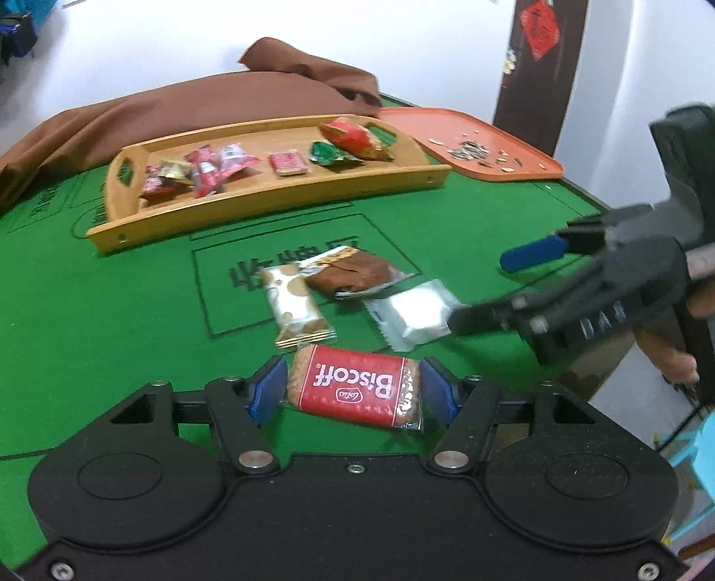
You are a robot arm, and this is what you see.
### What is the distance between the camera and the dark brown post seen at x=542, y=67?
1.487 m

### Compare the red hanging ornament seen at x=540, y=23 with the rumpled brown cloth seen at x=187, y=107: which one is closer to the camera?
The rumpled brown cloth

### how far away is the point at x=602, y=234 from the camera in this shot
0.172 m

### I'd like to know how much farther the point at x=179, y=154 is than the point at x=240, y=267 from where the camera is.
0.148 m

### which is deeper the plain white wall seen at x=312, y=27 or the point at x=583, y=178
The point at x=583, y=178

